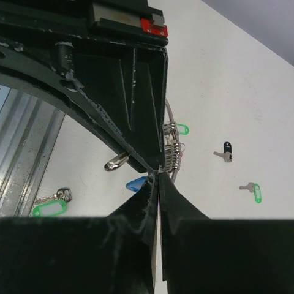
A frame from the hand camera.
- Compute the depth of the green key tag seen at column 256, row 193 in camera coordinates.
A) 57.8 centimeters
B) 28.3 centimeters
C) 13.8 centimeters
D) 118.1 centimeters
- A)
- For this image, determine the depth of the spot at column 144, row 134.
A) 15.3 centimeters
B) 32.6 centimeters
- A)
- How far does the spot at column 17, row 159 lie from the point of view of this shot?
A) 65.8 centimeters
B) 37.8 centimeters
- B)
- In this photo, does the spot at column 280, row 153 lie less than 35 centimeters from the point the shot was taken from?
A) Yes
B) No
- B)
